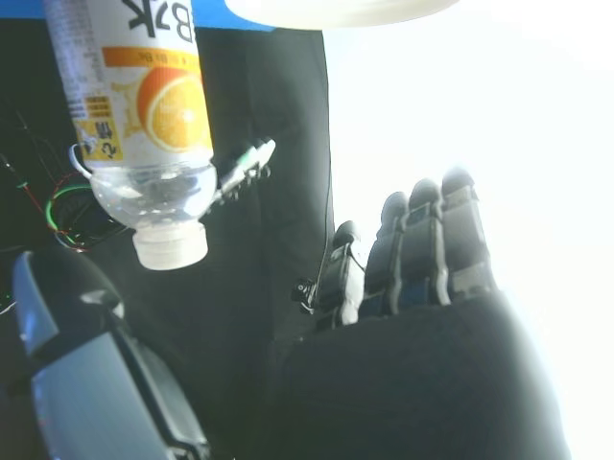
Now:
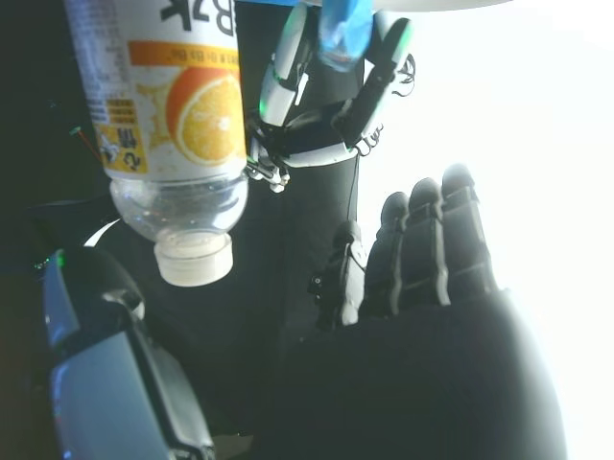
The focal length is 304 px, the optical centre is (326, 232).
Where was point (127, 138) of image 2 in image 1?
[104, 130]
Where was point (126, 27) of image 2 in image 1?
[100, 36]
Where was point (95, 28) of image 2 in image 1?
[74, 38]
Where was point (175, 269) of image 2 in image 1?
[152, 254]
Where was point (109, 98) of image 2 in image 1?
[87, 96]
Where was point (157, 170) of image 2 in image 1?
[131, 156]
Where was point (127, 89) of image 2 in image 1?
[102, 87]
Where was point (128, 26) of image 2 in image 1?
[101, 35]
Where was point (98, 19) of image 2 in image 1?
[76, 31]
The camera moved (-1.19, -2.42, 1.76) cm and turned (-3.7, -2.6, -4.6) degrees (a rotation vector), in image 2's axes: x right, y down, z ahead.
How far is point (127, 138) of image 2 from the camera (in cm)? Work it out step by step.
In image 1: (104, 130)
Lens distortion: too large to triangulate
Estimated depth ≈ 10.8 cm
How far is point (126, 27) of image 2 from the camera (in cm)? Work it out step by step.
In image 1: (100, 36)
Lens distortion: too large to triangulate
Estimated depth ≈ 9.2 cm
